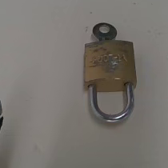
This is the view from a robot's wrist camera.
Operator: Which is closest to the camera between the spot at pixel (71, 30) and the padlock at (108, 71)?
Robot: The padlock at (108, 71).
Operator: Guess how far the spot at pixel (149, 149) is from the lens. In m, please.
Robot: About 0.133 meters.
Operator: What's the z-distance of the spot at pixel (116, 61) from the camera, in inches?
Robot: About 5.7 inches.
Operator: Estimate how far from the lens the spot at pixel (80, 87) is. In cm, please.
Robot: About 15.1 centimeters.
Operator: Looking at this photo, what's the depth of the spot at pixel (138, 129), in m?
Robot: About 0.137 meters.
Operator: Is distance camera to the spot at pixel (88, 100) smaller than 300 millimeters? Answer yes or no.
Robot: Yes.
